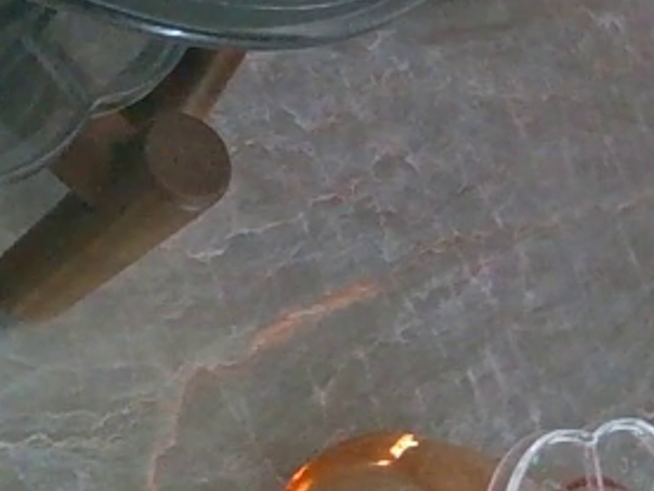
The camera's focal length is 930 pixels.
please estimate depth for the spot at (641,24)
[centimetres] Somewhere near 46.9 cm.
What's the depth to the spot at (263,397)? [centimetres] It's about 28.1 cm away.
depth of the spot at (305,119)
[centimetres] I'd estimate 31.2 cm.
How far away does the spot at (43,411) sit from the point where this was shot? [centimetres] 24.0 cm, roughly.
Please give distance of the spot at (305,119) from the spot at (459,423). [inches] 4.6 in or so.
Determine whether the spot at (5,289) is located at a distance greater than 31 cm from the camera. No
